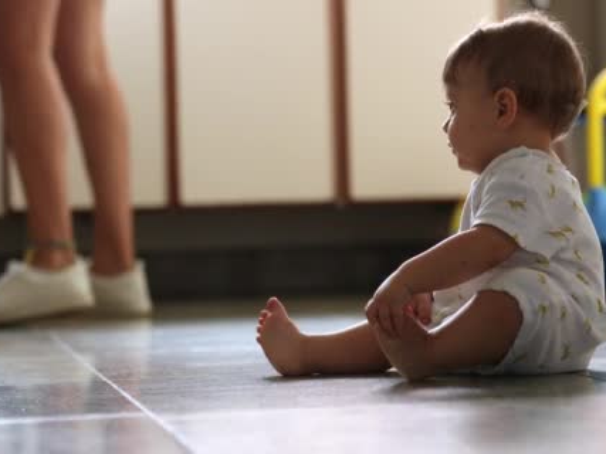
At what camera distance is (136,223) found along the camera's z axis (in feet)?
20.4

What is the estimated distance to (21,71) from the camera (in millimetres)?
4339

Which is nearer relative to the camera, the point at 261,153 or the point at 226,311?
the point at 226,311

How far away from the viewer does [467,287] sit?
2525 mm

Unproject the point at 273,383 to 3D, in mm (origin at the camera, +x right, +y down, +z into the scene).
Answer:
(-29, 151, 2424)

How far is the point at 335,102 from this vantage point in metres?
6.02

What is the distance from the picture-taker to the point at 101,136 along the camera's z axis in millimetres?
4620

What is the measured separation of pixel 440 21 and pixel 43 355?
118 inches

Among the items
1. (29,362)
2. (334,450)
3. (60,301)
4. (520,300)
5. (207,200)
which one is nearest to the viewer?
(334,450)

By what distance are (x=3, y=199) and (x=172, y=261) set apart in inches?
24.8

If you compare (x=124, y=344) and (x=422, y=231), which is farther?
(x=422, y=231)

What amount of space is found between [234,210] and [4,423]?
4.13m

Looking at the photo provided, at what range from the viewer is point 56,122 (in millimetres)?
4400

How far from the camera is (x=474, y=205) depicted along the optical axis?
2.50 m

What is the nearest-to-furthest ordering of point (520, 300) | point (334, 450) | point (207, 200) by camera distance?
point (334, 450)
point (520, 300)
point (207, 200)

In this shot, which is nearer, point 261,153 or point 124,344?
point 124,344

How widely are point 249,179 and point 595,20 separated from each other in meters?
1.30

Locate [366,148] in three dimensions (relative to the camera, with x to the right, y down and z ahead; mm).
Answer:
(152, -188, 6003)

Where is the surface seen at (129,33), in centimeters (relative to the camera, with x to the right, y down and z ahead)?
(-40, -45, 578)

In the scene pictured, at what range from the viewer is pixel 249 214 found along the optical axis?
6340 millimetres

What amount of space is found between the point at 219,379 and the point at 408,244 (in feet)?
12.9

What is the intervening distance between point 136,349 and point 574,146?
11.7 ft

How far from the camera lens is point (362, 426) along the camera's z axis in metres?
1.82
